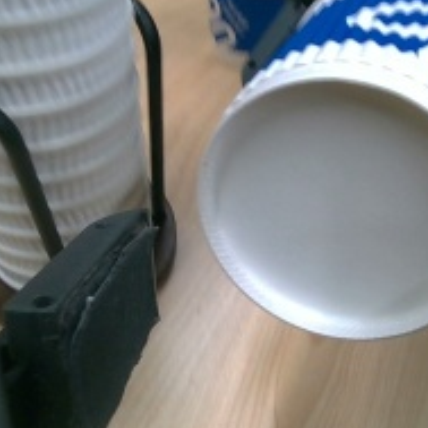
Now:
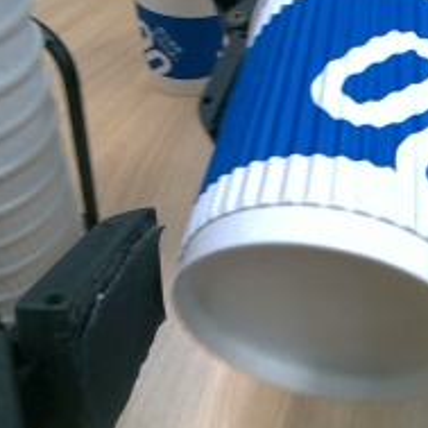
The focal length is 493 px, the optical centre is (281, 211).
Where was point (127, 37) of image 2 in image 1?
[194, 7]
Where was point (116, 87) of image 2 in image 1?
[181, 56]
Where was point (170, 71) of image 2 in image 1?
[233, 44]
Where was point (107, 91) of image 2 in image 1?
[172, 60]
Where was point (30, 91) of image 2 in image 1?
[118, 58]
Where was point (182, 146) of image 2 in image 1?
hidden
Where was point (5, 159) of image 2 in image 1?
[92, 122]
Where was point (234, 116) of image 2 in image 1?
moved
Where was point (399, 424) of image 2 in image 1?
out of view
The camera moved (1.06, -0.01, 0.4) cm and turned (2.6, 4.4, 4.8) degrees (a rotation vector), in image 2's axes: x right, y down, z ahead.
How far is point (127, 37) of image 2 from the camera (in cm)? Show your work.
In image 1: (194, 7)
Lens distortion: small
Corrected for the turn = (194, 7) rotated by (-2.6, -4.4, -4.8) degrees = (140, 39)
Disparity in x = 140 - 127 = 13 px
Pixels from centre = 140 - 281 = -141 px
Depth = (focal length * move right - pixels from centre * move ahead) / disparity = (493 * 1.06 - (-141) * 0.4) / 13 = (522.58 - (-56.4)) / 13 = 578.98 / 13 = 44.5 cm
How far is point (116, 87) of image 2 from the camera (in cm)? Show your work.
In image 1: (181, 56)
Lens distortion: small
Corrected for the turn = (181, 56) rotated by (-2.6, -4.4, -4.8) degrees = (131, 88)
Disparity in x = 131 - 116 = 15 px
Pixels from centre = 131 - 281 = -150 px
Depth = (focal length * move right - pixels from centre * move ahead) / disparity = (493 * 1.06 - (-150) * 0.4) / 15 = (522.58 - (-60)) / 15 = 582.58 / 15 = 38.8 cm
